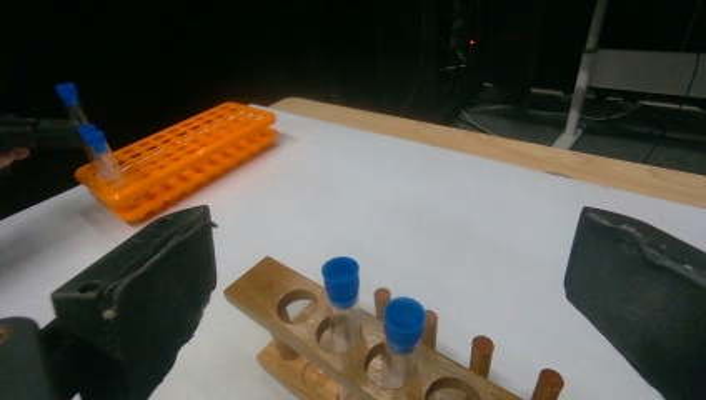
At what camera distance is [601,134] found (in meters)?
1.63

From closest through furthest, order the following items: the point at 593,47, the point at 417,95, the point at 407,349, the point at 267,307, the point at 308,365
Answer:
1. the point at 407,349
2. the point at 267,307
3. the point at 308,365
4. the point at 593,47
5. the point at 417,95

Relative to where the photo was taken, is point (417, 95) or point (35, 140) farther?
point (417, 95)

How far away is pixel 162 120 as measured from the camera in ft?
3.73

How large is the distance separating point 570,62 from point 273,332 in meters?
2.12

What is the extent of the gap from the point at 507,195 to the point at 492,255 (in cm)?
9.2

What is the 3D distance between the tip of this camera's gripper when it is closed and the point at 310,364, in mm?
170

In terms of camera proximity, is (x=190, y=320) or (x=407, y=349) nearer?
(x=190, y=320)

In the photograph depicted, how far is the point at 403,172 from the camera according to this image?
1.455 ft

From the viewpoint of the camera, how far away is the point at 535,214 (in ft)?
1.16

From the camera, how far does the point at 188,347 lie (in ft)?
0.92

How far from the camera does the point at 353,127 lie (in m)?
0.60

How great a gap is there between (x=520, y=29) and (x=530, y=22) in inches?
3.72

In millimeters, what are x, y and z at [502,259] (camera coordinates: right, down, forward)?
(129, 52, 312)

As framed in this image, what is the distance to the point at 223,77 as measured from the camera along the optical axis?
4.275ft

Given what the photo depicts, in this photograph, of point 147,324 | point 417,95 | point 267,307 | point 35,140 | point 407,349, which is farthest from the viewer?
point 417,95

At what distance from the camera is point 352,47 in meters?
1.64

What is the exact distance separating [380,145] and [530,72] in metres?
1.34

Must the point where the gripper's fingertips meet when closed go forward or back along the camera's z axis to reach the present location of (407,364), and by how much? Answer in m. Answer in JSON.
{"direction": "forward", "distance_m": 0.036}

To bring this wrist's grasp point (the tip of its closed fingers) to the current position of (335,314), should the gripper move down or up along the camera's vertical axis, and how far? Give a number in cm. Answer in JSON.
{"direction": "down", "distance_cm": 4.6}

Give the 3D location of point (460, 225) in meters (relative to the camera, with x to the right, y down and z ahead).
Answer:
(0.105, 0.026, 0.354)

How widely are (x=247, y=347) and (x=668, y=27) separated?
1.93 m

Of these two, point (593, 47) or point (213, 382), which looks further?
point (593, 47)

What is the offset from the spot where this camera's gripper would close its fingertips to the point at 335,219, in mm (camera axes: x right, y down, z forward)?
(-27, 14, 275)

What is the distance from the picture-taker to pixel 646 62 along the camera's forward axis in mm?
1366

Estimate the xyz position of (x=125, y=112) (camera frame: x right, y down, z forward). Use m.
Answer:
(-0.649, -0.249, 1.028)

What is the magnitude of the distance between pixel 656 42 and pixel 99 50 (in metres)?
1.99
